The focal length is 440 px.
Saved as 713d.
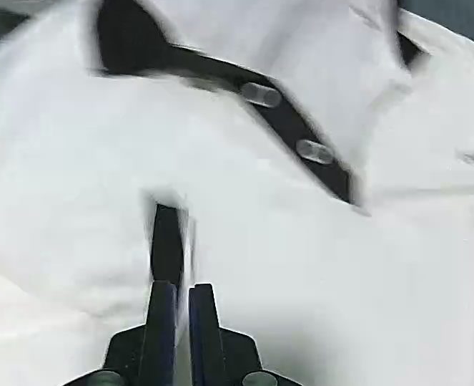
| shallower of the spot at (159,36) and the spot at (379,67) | the spot at (159,36) |
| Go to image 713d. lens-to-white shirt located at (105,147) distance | 21.5 cm |
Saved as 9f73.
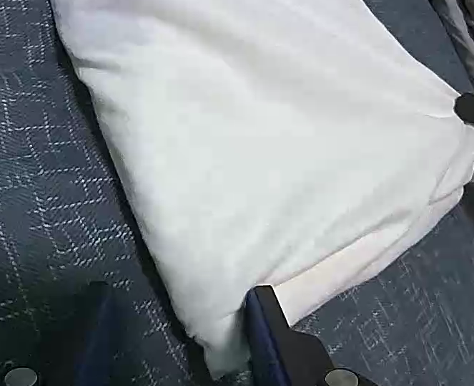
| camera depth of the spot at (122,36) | 13.9 cm |
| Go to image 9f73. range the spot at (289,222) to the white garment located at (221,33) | 7.2 cm |
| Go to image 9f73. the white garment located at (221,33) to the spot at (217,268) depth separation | 2.8 cm |
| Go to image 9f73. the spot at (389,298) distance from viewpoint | 20.5 cm |
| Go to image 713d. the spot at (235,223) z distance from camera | 21.1 cm |
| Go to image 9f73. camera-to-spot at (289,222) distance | 14.1 cm |
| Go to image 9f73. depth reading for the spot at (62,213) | 13.0 cm |
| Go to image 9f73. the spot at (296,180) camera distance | 15.0 cm |
